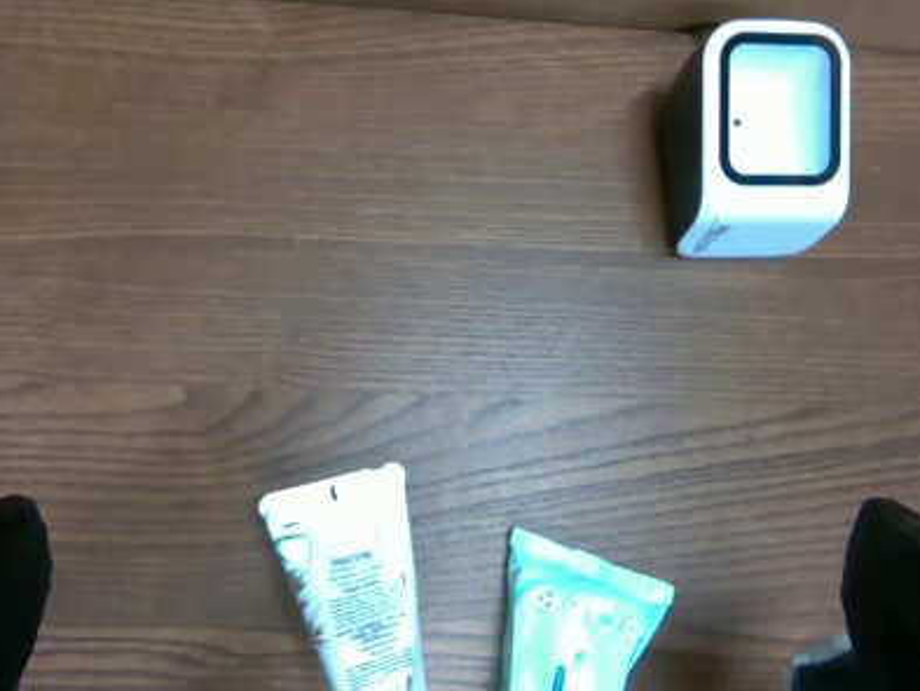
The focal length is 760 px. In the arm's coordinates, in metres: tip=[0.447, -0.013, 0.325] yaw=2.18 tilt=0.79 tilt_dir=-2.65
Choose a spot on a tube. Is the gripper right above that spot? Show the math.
Tube: at (333, 518)
Going straight down, the gripper lands at: (352, 531)
Error right in the image: about -0.009 m
Error up in the image: about 0.006 m
Image right, in the arm's axes = (cos(yaw), sin(yaw)) = (cos(2.18), sin(2.18)) = (-0.572, 0.820)
Image up, in the arm's axes = (-sin(yaw), cos(yaw)) = (-0.820, -0.572)
Move = error right * image right + error up * image up = -0.009 * (-0.572, 0.820) + 0.006 * (-0.820, -0.572) = (0.000, -0.011) m
New position = tip + move = (0.447, -0.013) + (0.000, -0.011) = (0.447, -0.024) m
Length of the move = sqrt(0.000^2 + (-0.011)^2) = 0.011 m
Lined up (within 0.02 m)? 0.011 < 0.02, so yes
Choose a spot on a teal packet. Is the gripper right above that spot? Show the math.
Teal packet: at (588, 607)
Going straight down, the gripper lands at: (352, 531)
Error right in the image: about 0.123 m
Error up in the image: about -0.036 m
Image right, in the arm's axes = (cos(yaw), sin(yaw)) = (cos(2.18), sin(2.18)) = (-0.572, 0.820)
Image up, in the arm's axes = (-sin(yaw), cos(yaw)) = (-0.820, -0.572)
Move = error right * image right + error up * image up = 0.123 * (-0.572, 0.820) + (-0.036) * (-0.820, -0.572) = (-0.041, 0.121) m
New position = tip + move = (0.447, -0.013) + (-0.041, 0.121) = (0.406, 0.108) m
Length of the move = sqrt((-0.041)^2 + 0.121^2) = 0.128 m
Lined up (within 0.02 m)? 0.128 >= 0.02, so no
